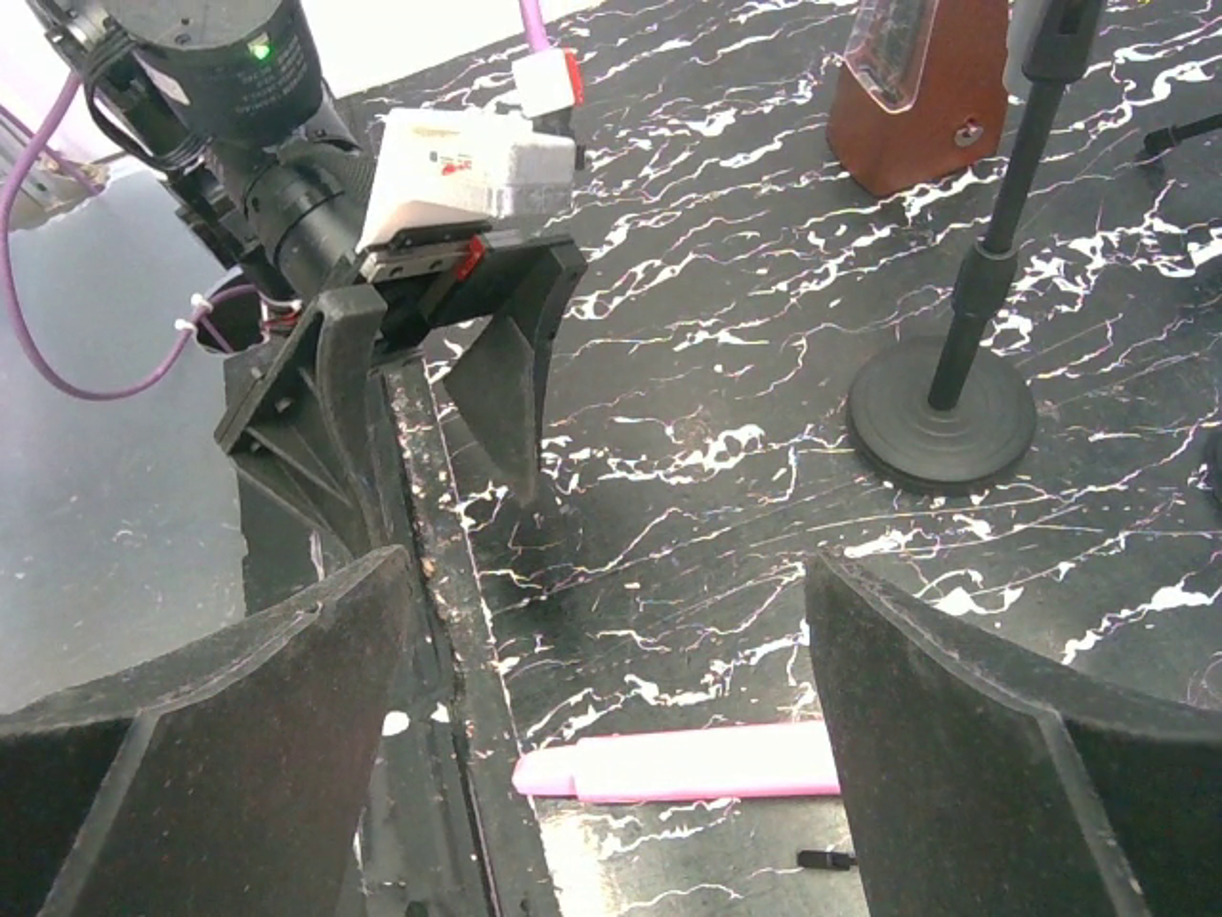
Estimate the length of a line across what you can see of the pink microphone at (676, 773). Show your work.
Physical size ~ 3.3 cm
Opposite edges: (675, 732), (678, 803)
Size in the image = sqrt((678 - 675)**2 + (803 - 732)**2) = 71 px
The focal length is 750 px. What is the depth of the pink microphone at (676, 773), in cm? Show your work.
Depth = focal length * physical size / size in the image = 750 * 3.3 / 71 = 34.9 cm
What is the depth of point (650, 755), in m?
0.37
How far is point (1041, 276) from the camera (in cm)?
50.0
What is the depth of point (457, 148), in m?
0.23
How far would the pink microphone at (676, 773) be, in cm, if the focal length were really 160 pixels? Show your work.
Depth = focal length * physical size / size in the image = 160 * 3.3 / 71 = 7.4 cm
